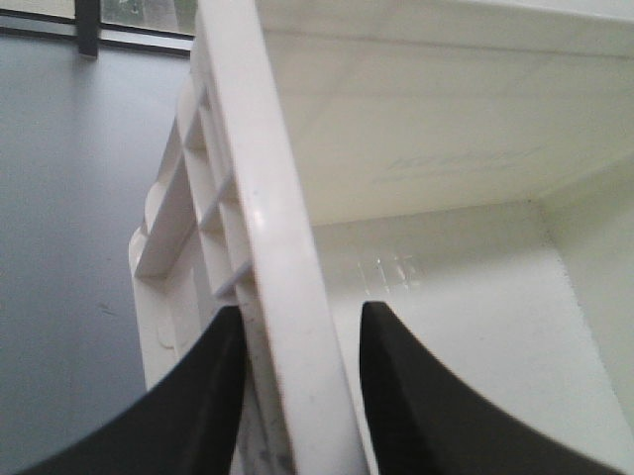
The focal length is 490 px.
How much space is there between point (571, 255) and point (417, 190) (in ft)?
0.586

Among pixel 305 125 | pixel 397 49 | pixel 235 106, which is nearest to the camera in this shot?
pixel 235 106

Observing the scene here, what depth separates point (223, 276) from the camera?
5.96 inches

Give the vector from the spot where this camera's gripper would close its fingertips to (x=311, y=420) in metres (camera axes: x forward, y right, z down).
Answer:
(-0.030, 0.001, 0.007)

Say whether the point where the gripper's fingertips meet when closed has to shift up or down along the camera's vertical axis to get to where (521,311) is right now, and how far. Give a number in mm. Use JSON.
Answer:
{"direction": "down", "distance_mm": 47}

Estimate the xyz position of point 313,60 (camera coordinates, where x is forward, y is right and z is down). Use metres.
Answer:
(0.189, 0.003, -0.060)

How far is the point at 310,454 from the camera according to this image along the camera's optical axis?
88 mm

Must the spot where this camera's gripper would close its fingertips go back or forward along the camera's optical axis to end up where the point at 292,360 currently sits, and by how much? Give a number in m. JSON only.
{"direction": "back", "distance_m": 0.028}

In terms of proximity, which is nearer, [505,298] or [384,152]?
[384,152]

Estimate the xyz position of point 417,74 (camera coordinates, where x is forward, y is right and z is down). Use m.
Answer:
(0.221, 0.050, -0.064)

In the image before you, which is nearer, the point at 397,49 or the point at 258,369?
the point at 258,369

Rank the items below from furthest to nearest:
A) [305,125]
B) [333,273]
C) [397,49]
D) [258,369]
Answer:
1. [333,273]
2. [305,125]
3. [397,49]
4. [258,369]

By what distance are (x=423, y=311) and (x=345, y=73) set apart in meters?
0.214

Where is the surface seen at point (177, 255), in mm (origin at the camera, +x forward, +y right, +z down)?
(274, -71, 22)

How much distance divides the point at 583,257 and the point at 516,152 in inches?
5.64

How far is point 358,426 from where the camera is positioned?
70mm

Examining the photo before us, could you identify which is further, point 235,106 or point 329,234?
point 329,234

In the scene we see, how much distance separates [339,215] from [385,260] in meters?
0.052

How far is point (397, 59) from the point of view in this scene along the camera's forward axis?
205mm

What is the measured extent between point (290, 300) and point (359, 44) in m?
0.125

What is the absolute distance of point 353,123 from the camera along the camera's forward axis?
0.247 meters

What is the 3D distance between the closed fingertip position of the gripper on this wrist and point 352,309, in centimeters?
22.2

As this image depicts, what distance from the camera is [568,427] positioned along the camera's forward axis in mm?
375

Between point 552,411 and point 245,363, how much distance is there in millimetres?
350

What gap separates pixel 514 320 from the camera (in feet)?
1.292

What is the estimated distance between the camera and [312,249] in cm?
10.8

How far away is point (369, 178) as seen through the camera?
12.45 inches
